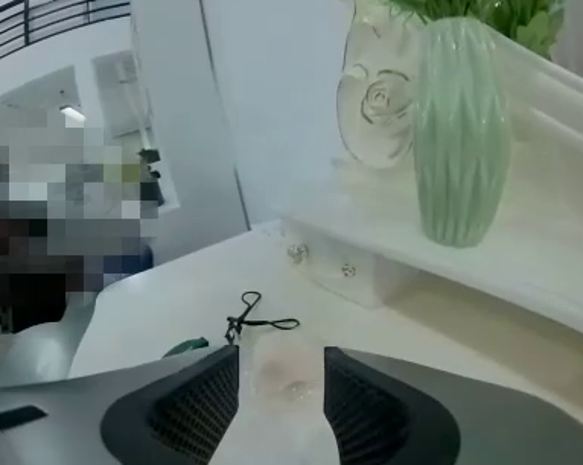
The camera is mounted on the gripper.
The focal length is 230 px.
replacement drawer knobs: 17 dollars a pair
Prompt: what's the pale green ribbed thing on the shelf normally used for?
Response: holding flowers or plants

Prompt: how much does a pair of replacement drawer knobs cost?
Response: a pair costs 17 dollars.

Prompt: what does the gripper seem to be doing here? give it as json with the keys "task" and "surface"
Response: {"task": "reaching toward the black tool with looped handles", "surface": "white tabletop"}

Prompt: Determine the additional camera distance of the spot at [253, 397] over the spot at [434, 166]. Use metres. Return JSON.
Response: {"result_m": 0.035}

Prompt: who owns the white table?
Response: i can't tell who owns it from the photo.

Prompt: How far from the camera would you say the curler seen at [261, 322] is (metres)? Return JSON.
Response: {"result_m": 0.211}

